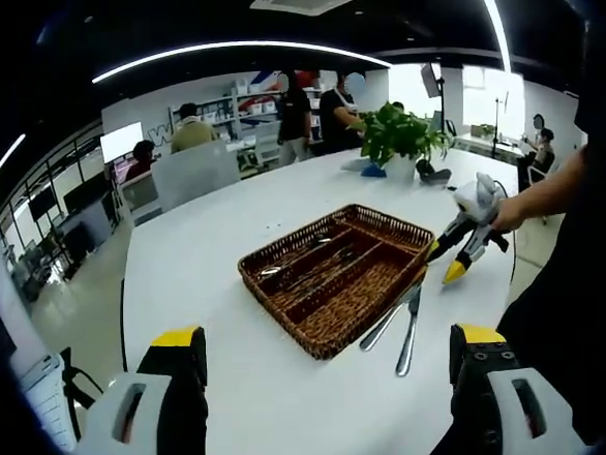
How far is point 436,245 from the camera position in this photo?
370 millimetres

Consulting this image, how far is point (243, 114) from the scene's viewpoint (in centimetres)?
495.0

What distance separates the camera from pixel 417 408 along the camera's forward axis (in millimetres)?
169

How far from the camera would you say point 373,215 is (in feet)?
1.760

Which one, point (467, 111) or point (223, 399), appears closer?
point (223, 399)

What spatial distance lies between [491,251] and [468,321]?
0.251 meters

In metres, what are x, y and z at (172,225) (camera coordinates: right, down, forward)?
(-0.515, -0.011, 0.745)

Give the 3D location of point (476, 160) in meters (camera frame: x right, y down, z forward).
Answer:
(1.291, -0.528, 1.203)

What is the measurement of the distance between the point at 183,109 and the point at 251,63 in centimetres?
365.7

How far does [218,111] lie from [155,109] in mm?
1743

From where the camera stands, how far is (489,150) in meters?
2.125

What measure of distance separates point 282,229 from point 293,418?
474mm

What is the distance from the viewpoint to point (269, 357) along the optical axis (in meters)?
0.276

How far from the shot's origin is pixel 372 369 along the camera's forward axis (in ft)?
0.775

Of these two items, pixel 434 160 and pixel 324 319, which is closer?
pixel 324 319

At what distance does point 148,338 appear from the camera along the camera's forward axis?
30.0cm

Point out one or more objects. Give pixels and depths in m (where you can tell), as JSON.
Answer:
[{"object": "white round table", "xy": [206, 262], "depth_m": 0.506}, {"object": "potted plant", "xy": [397, 143], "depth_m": 0.726}, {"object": "brown wicker tray", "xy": [326, 339]}]
